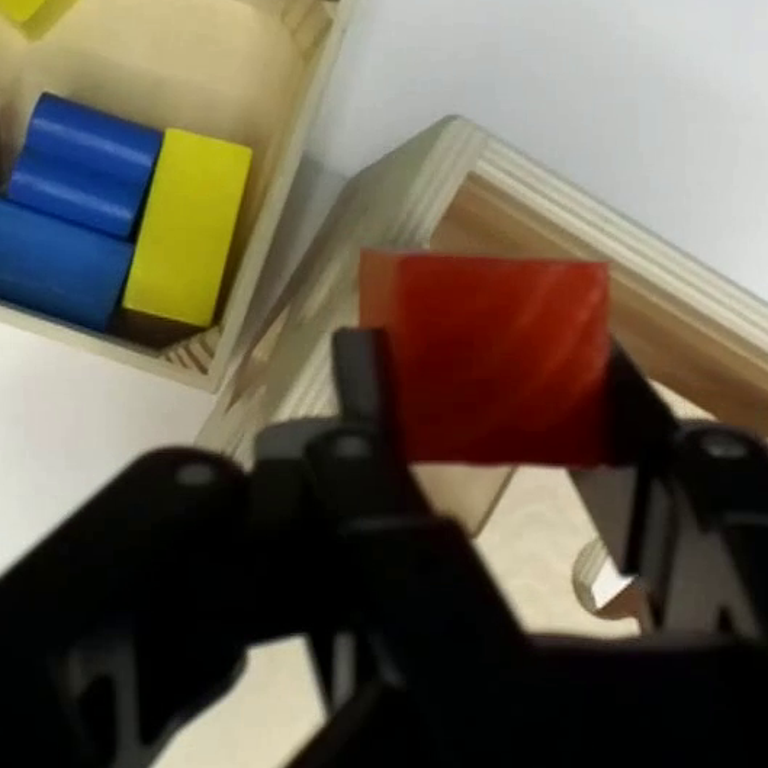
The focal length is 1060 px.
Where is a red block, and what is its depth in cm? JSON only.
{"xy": [495, 323], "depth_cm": 15.1}
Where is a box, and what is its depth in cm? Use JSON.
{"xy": [192, 37], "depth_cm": 37.0}
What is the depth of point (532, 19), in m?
0.384
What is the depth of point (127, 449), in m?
0.368
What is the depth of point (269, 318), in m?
0.358
